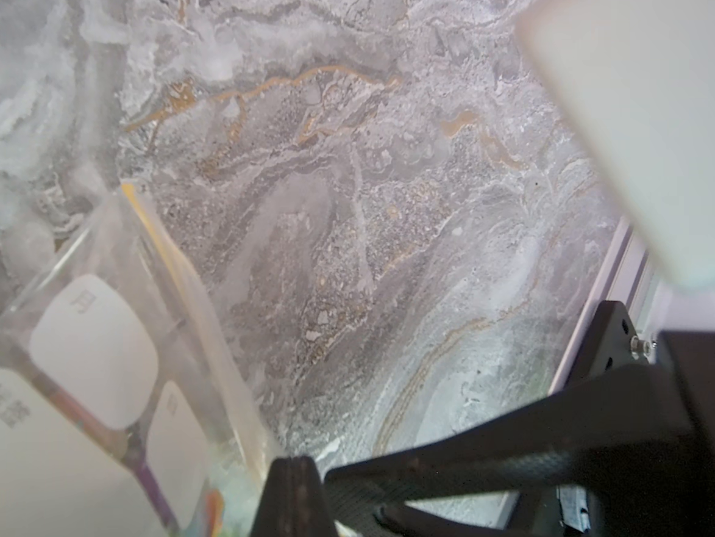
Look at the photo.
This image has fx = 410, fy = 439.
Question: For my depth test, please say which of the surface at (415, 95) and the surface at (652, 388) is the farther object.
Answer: The surface at (415, 95)

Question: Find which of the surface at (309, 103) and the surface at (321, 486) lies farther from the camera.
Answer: The surface at (309, 103)

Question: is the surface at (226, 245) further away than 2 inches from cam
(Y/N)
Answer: Y

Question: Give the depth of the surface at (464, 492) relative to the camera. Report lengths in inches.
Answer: 3.8 inches

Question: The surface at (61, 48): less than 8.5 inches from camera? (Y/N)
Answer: Y

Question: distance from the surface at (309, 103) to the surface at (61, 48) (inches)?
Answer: 3.2 inches

